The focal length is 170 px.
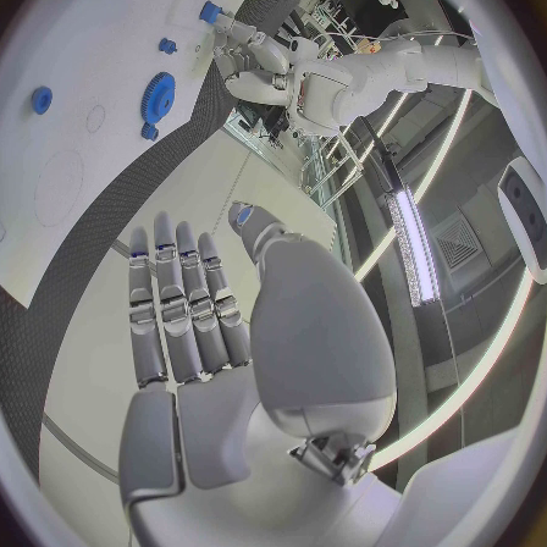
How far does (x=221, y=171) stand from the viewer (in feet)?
3.159

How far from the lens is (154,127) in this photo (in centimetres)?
15.2

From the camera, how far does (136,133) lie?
134 mm

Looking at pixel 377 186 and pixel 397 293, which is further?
pixel 377 186

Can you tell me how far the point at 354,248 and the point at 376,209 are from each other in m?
0.589

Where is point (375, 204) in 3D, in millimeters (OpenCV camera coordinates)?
(1514, -794, 2090)

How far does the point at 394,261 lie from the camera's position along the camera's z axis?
66.47 inches

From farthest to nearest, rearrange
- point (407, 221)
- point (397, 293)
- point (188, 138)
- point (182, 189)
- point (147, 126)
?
point (397, 293)
point (182, 189)
point (407, 221)
point (188, 138)
point (147, 126)

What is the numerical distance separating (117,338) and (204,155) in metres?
1.063

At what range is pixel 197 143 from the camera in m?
0.417

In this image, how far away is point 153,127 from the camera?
150 mm

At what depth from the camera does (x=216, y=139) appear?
901 mm

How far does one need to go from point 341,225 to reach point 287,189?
1425mm

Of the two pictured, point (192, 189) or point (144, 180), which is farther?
point (192, 189)

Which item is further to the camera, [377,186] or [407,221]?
[377,186]

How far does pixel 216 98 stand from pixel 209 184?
27.43 inches

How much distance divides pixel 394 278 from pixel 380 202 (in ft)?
3.113

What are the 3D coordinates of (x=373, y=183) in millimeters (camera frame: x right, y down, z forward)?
(1560, -1091, 2150)

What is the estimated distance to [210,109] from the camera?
0.334m

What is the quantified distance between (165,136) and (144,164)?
0.058 m

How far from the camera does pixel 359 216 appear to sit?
224.2cm

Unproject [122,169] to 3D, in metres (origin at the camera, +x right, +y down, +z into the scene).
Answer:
(-0.208, -0.116, 0.149)

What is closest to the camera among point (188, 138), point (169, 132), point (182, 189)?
point (169, 132)
